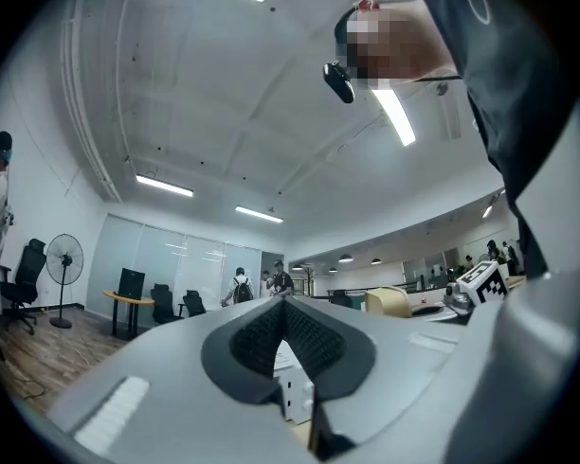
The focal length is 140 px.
Report the depth value at pixel 166,293. (Unit: m)

2.61

How far from the camera would you say pixel 327,187 is in m?

3.77

Which has the lower depth value, pixel 374,277 or pixel 294,105?

pixel 294,105

Which one is more distant from the lens: pixel 412,257 or pixel 360,307?

pixel 412,257

Range to pixel 296,179 in m?

3.67

Next, the distance between pixel 374,277 and pixel 294,105. (Unit: m)

5.70

